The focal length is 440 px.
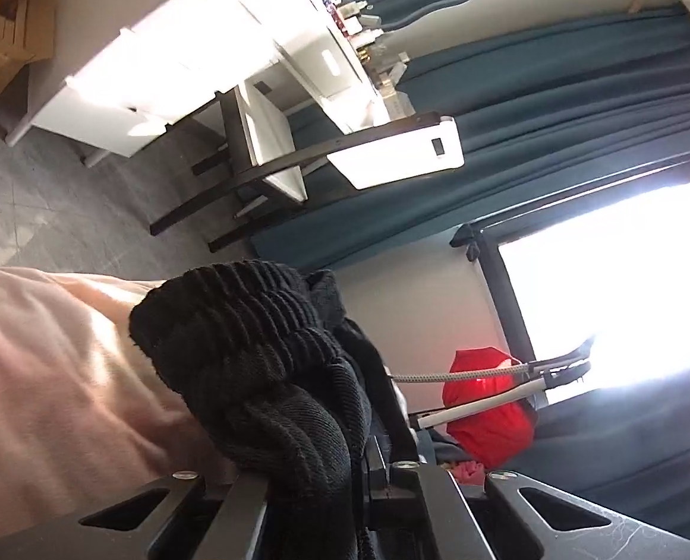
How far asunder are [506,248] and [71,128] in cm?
164.6

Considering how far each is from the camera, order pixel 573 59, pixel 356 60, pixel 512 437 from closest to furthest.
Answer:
pixel 356 60, pixel 512 437, pixel 573 59

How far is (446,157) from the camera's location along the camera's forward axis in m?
1.286

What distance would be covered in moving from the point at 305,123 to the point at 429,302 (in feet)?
2.954

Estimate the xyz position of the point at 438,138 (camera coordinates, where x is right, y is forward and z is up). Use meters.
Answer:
(0.249, 1.154, 0.389)

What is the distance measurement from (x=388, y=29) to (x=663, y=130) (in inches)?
47.33

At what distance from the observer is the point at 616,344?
1612 mm

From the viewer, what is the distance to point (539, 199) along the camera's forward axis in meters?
1.750

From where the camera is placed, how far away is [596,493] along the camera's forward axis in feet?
4.819

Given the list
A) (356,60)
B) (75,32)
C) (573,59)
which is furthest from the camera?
(573,59)

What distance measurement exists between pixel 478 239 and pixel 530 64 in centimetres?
81.2

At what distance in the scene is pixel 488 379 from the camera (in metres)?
1.371

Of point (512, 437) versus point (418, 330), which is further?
point (418, 330)

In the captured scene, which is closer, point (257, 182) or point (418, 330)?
point (257, 182)

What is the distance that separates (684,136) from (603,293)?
0.830 m

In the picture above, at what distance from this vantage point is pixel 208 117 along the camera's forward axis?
5.496 ft

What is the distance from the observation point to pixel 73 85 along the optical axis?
772mm

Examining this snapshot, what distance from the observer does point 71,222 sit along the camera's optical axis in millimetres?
989

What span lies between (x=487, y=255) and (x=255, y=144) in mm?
1041

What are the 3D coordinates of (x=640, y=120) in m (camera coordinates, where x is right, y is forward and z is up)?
(1.228, 1.500, 0.719)

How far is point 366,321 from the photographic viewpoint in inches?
73.07

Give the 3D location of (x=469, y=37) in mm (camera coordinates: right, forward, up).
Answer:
(524, 1674, 1062)

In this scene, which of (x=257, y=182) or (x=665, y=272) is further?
(x=665, y=272)
